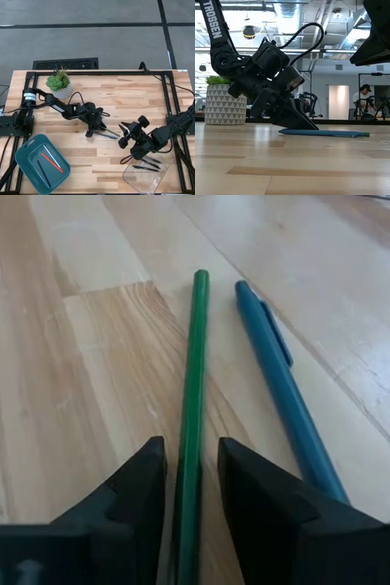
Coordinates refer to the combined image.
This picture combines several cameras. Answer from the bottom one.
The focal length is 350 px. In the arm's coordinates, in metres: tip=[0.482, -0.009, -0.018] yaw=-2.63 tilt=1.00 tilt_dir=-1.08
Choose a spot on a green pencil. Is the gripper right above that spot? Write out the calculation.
Green pencil: pixel (193, 379)
Where the gripper would land: (188, 454)
Offset right in the image ≈ 0.000 m
Offset up in the image ≈ 0.013 m
Image right, in the arm's axes = (cos(yaw), sin(yaw)) = (cos(-2.63), sin(-2.63)) = (-0.872, -0.490)
Image up, in the arm's axes = (-sin(yaw), cos(yaw)) = (0.490, -0.872)
Move = offset right × image right + offset up × image up = 0.000 × (-0.872, -0.490) + 0.013 × (0.490, -0.872) = (0.006, -0.011) m
Goal = tip + move = (0.482, -0.009) + (0.006, -0.011) = (0.488, -0.020) m
Distance to move = √(0.006² + (-0.011)²) = 0.013 m
Lined up (within 0.02 m)? 0.013 < 0.02, so yes
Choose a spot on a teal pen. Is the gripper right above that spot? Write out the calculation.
Teal pen: pixel (279, 379)
Where the gripper would land: (188, 454)
Offset right in the image ≈ 0.024 m
Offset up in the image ≈ 0.012 m
Image right, in the arm's axes = (cos(yaw), sin(yaw)) = (cos(-2.63), sin(-2.63)) = (-0.872, -0.490)
Image up, in the arm's axes = (-sin(yaw), cos(yaw)) = (0.490, -0.872)
Move = offset right × image right + offset up × image up = 0.024 × (-0.872, -0.490) + 0.012 × (0.490, -0.872) = (-0.015, -0.022) m
Goal = tip + move = (0.482, -0.009) + (-0.015, -0.022) = (0.467, -0.031) m
Distance to move = √((-0.015)² + (-0.022)²) = 0.027 m
Lined up (within 0.02 m)? 0.027 ≥ 0.02, so no
